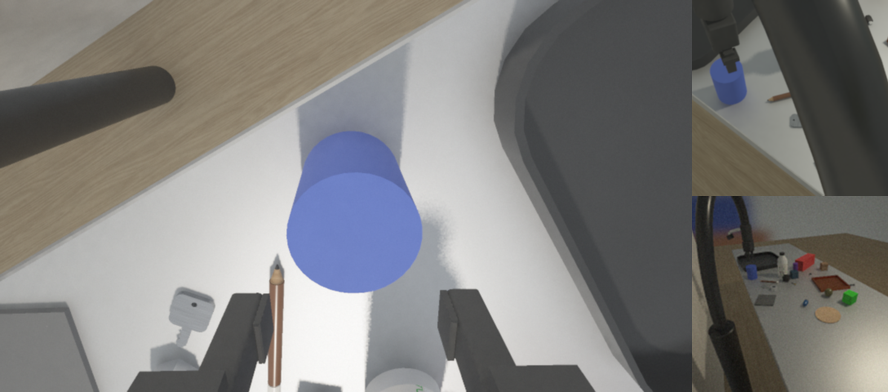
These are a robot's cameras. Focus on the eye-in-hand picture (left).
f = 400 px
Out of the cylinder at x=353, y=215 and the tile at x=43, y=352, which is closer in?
the cylinder
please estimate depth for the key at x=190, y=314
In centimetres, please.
27.4 cm
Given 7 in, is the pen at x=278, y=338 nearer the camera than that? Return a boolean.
false
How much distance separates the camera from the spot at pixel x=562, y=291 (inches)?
10.8 in
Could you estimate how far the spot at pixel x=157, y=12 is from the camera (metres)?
0.889 m
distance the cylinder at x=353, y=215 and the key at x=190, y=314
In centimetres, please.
17.0 cm
